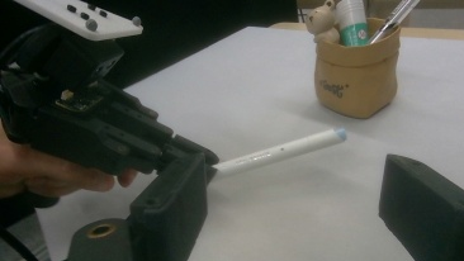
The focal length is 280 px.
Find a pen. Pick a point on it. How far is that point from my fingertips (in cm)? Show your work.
Where the fingertips would meet: pixel (290, 168), depth ≈ 11.2 cm
Pen: pixel (279, 152), depth ≈ 21.5 cm
Forward = object depth - fingertip depth = 21.5 - 11.2 = 10.3 cm
Right of the fingertips ≈ 0.0 cm
Down from the fingertips ≈ -0.6 cm
Total distance = √(forward² + right² + down²) = √(10.3² + 0.0² + (-0.6)²) = 10.3 cm
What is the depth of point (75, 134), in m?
0.167
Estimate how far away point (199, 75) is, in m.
0.471
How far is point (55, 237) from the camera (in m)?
0.244
